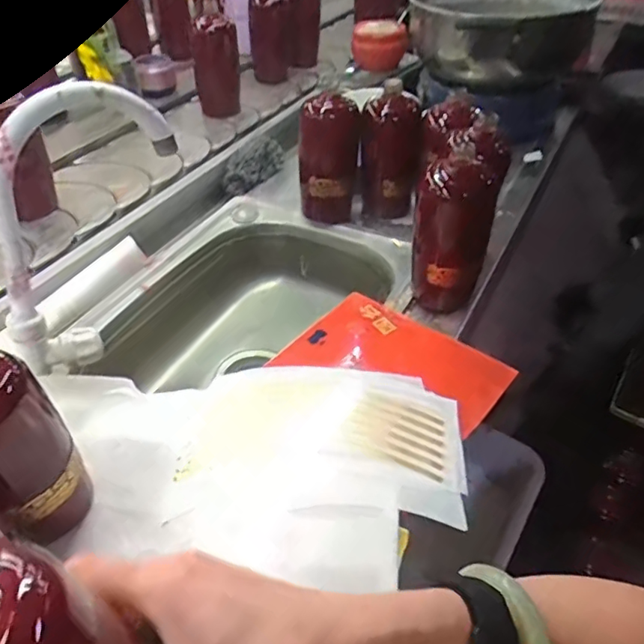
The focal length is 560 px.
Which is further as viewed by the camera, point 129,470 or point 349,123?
point 349,123

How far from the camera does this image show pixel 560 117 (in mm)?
1012

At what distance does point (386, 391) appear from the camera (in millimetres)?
572

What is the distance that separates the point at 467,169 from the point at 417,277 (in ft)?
0.502

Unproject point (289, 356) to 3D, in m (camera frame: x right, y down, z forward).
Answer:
(-0.037, 0.039, 0.631)

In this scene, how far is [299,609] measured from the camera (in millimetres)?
256

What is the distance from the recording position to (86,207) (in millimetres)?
823

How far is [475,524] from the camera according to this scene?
1.054 m

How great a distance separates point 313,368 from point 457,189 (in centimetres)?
24.2

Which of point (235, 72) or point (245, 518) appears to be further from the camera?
point (235, 72)

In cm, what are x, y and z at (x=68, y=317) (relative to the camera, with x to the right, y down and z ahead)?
(-31.0, -0.5, 68.1)

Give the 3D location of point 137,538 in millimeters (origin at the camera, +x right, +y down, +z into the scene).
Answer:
(-153, 179, 461)

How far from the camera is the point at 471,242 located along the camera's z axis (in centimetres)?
62.3

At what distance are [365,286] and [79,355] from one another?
0.418 metres

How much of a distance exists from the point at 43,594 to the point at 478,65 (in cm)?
101.0

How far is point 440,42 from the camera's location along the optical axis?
3.072ft

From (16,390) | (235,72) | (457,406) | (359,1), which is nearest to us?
(16,390)

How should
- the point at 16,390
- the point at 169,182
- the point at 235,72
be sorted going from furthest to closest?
1. the point at 235,72
2. the point at 169,182
3. the point at 16,390

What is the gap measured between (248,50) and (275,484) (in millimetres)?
1035

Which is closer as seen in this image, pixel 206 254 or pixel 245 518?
pixel 245 518

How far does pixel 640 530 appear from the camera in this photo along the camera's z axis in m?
1.044

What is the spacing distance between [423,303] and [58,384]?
1.367 feet

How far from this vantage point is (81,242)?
0.760 metres
